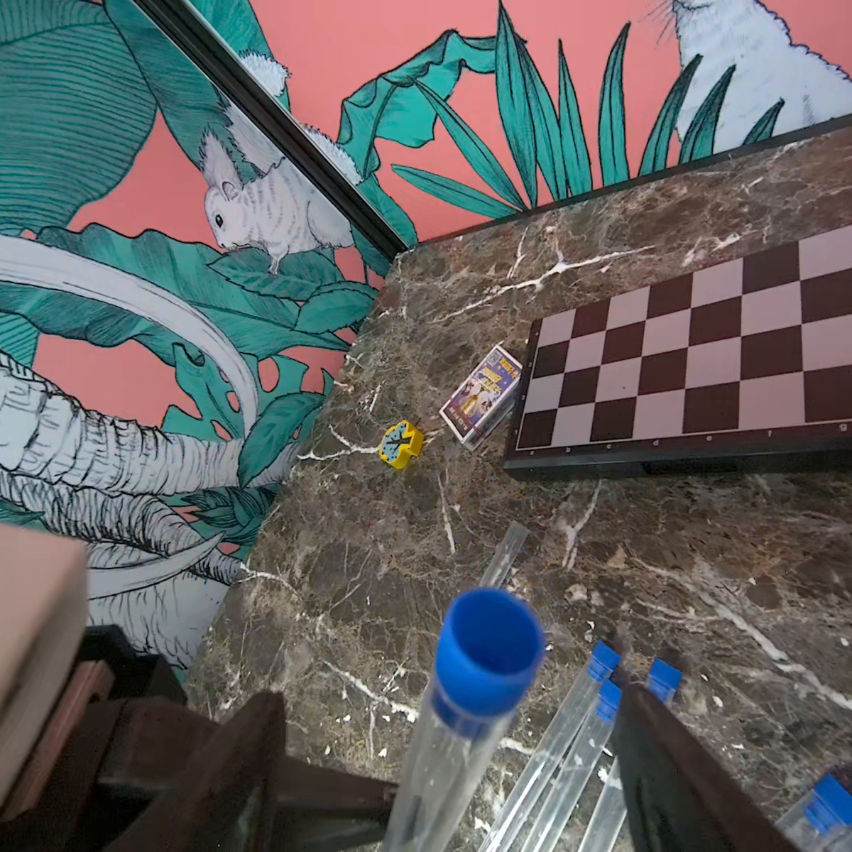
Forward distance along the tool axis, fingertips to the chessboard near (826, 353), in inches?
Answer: 7.9
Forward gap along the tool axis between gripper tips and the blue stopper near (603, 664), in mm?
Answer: 143
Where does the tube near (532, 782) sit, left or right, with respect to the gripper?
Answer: right
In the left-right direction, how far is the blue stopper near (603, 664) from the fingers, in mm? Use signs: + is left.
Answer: -97
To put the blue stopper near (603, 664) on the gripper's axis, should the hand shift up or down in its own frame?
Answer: down
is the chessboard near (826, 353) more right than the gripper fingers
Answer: Yes
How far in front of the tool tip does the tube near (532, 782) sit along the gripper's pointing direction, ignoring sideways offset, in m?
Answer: 0.114
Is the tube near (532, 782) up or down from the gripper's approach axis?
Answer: down
